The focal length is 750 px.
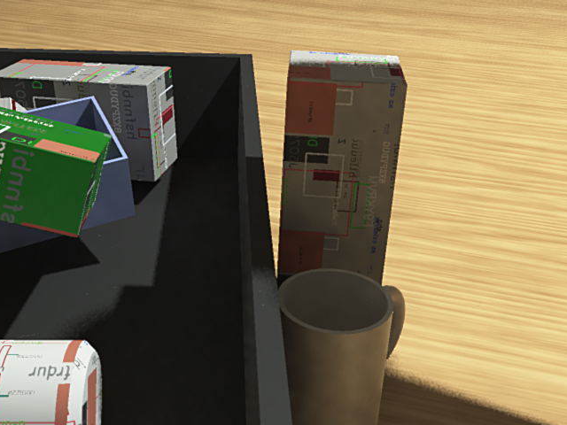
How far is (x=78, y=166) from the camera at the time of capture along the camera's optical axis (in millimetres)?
468

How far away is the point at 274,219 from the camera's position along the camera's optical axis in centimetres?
72.7

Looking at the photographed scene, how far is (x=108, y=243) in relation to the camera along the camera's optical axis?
2.179 ft

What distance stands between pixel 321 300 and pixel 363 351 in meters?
0.065

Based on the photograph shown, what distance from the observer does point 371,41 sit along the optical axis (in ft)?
4.448

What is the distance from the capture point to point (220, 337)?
550 mm

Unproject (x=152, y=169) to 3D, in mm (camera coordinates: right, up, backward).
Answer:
(-125, 41, -713)

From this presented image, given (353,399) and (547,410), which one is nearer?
(353,399)

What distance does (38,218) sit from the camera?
1.550 ft

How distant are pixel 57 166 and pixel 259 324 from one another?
0.599 feet

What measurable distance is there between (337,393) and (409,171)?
45.5cm

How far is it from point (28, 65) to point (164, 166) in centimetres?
16.8

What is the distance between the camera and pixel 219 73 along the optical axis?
2.617 feet

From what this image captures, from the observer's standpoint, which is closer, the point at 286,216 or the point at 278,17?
the point at 286,216

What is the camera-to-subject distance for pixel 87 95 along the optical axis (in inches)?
27.32

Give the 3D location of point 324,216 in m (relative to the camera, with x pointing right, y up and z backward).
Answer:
(0.028, -0.003, -0.505)

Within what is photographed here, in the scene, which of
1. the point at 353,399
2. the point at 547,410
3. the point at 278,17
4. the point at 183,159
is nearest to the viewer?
the point at 353,399
